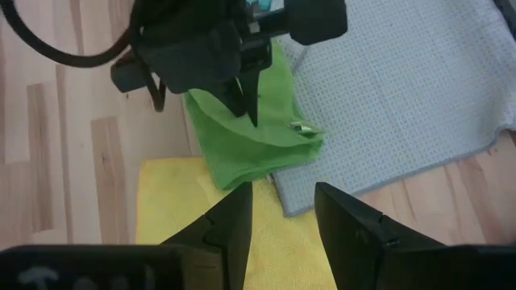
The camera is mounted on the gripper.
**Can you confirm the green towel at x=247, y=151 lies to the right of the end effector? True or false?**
false

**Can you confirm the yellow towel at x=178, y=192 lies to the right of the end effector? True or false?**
false

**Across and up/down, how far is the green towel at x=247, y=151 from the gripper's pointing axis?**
2.5 cm left; 6.3 cm down

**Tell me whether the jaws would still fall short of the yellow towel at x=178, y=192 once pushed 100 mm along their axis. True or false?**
true

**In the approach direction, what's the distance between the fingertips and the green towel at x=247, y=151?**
20.2 cm

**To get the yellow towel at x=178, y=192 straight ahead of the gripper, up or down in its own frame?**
down

